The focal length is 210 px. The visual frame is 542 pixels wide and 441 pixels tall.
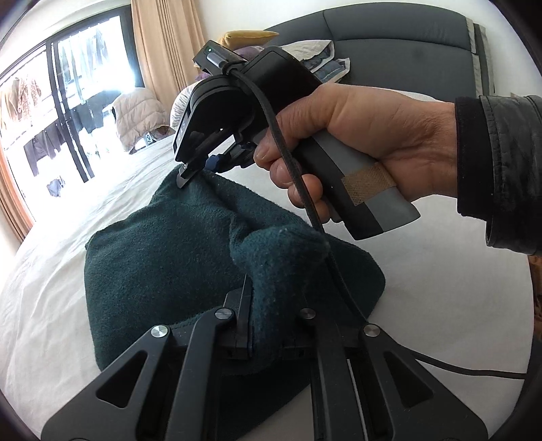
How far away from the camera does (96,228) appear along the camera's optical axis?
38.3 cm

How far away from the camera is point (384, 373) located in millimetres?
43

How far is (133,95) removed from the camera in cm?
147.7

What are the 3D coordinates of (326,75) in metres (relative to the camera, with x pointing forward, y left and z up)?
(0.885, -0.324, 0.754)

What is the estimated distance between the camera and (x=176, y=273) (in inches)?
5.16

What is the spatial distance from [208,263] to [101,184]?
0.992 metres

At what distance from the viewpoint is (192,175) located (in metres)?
0.182

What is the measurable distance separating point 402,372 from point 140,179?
73.5 centimetres

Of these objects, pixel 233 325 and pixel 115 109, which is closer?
pixel 233 325

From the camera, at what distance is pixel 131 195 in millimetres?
494

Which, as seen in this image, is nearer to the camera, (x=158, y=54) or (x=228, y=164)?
(x=228, y=164)

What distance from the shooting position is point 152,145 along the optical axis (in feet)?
3.927

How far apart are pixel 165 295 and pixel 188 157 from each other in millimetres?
107

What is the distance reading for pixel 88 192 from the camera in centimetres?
73.4

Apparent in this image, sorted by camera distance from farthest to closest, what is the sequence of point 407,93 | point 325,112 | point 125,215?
point 407,93 > point 125,215 > point 325,112

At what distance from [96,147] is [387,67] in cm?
388.2

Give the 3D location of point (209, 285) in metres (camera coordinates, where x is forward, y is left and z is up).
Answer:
(0.128, 0.036, -0.043)

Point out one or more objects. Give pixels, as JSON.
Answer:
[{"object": "dark green fleece garment", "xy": [162, 268]}, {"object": "curtain", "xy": [159, 51]}, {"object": "white bed sheet", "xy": [50, 305]}, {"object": "dark headboard", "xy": [407, 44]}, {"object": "black cable", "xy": [305, 204]}]
